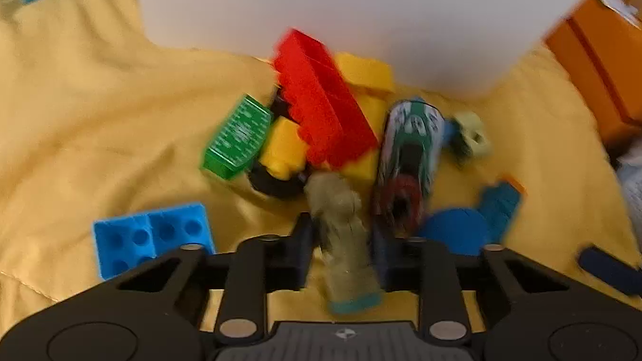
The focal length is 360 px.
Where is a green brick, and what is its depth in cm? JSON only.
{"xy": [238, 139], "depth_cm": 15.5}
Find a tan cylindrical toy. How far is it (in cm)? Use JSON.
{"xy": [338, 200], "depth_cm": 14.0}
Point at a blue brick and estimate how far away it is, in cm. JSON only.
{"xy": [152, 239], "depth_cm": 12.3}
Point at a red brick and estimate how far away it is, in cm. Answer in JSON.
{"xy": [319, 101], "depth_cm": 14.9}
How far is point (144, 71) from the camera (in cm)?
17.1
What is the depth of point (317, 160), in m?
0.150
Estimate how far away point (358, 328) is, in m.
0.062
